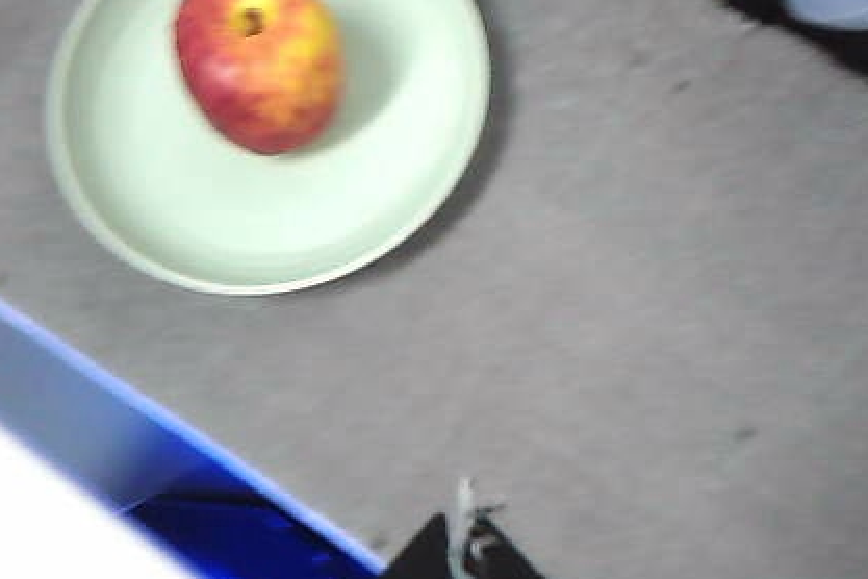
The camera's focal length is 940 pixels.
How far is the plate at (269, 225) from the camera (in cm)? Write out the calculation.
True size ≈ 20.1 cm
Opposite edges: (48, 93), (486, 93)
Size in pixels = 486 - 48 = 438 px
Distance = focal length · true size / size in pixels = 940 · 20.1 / 438 = 43.1 cm
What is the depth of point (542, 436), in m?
0.41
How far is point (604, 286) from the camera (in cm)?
42.0
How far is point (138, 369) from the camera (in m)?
0.42
